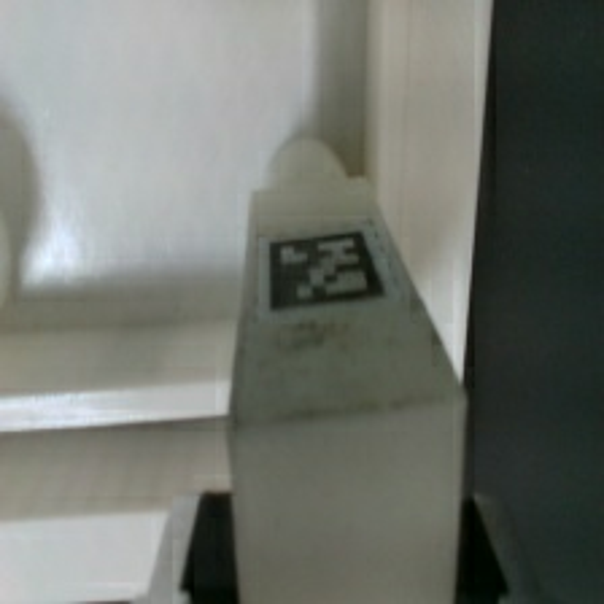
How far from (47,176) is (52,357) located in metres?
0.035

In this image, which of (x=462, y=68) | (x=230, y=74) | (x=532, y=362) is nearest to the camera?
(x=462, y=68)

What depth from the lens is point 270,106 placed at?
134 mm

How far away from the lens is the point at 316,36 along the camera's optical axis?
0.130m

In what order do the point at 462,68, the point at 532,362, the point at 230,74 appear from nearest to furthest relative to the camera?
the point at 462,68, the point at 230,74, the point at 532,362

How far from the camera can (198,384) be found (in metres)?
0.145

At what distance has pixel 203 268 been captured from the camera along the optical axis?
14.4 centimetres

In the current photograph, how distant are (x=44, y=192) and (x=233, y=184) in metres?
0.060

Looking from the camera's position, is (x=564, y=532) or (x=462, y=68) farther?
(x=564, y=532)

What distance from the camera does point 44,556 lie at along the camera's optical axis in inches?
5.43

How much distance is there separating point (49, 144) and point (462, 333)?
0.131 metres

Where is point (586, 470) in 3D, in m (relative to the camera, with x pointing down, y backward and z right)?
(0.039, -0.173, 0.113)

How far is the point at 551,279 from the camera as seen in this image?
153 millimetres

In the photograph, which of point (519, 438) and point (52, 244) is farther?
point (519, 438)

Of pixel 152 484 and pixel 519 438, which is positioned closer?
pixel 152 484

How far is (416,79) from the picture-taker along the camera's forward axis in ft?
0.354

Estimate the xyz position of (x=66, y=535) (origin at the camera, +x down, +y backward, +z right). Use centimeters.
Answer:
(4.3, -13.7, -7.7)

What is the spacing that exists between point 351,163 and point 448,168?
35mm

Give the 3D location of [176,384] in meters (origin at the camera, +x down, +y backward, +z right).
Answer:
(0.017, -0.144, -0.044)

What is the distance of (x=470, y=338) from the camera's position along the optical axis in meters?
0.157

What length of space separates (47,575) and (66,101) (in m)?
0.086

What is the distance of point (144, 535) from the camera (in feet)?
0.451

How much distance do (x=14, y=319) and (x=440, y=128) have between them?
5.56 inches
